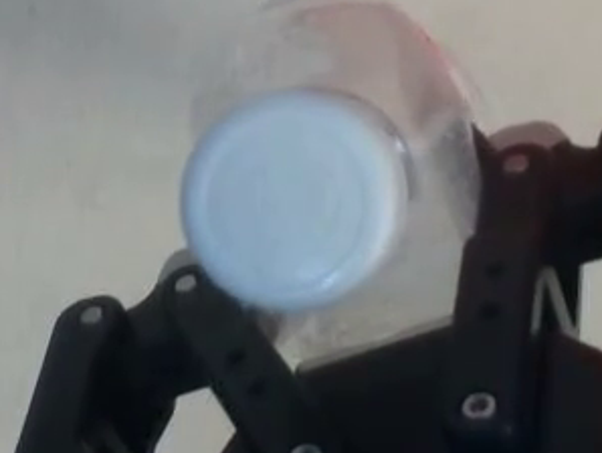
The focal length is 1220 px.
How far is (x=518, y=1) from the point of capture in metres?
0.45

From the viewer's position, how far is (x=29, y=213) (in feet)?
1.50

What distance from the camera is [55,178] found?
449 mm

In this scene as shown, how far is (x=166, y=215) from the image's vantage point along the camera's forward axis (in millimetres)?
475

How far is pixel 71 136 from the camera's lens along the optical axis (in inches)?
17.21

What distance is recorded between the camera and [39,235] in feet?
1.52

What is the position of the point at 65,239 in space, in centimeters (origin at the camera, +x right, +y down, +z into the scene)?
(-9.1, 0.5, 47.0)

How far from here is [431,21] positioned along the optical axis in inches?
17.62

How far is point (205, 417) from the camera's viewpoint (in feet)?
1.86

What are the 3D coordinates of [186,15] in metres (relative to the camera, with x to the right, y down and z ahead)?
(-0.038, -0.070, 0.417)

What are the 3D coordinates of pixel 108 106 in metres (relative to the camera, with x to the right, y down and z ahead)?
(-0.068, -0.042, 0.433)

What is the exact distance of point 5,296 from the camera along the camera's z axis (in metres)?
0.48
